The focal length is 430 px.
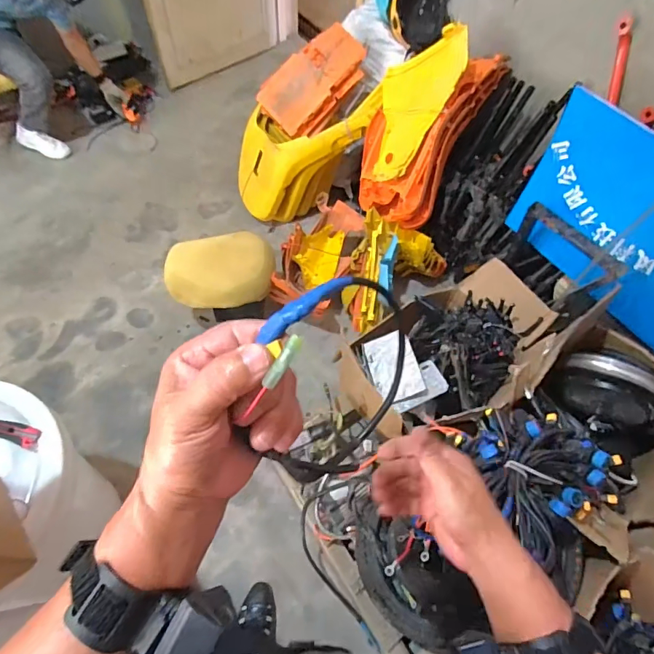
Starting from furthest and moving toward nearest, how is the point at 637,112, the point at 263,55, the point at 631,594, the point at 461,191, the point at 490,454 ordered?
1. the point at 263,55
2. the point at 461,191
3. the point at 637,112
4. the point at 631,594
5. the point at 490,454

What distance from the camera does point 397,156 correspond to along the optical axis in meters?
1.487

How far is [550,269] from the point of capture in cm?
148.2

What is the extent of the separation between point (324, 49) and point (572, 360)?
4.443 feet

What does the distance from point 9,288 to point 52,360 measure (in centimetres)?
39.1

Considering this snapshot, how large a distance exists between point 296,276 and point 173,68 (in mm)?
1473

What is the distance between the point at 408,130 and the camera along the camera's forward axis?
56.98 inches

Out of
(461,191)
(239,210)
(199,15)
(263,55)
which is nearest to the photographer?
(461,191)

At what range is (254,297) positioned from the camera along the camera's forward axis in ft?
4.673

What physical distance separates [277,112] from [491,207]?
0.859 m

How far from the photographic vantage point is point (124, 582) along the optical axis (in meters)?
0.244

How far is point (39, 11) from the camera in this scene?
166.8 centimetres

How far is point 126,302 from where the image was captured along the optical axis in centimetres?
163.4

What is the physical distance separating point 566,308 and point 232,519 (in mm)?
1209

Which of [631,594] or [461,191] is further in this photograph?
[461,191]

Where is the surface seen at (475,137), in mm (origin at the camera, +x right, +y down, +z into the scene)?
(525, -672, 1521)

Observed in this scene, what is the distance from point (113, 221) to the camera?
181.7cm

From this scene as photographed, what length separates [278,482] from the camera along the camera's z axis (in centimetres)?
134.2

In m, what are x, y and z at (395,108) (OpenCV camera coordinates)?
(0.240, -0.762, 1.495)

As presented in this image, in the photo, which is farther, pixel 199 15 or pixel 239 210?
pixel 199 15

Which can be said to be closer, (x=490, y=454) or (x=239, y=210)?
(x=490, y=454)

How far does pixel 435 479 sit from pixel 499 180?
54.00 inches

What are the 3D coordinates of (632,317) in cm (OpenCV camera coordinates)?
(88.8, -2.6, 124.8)
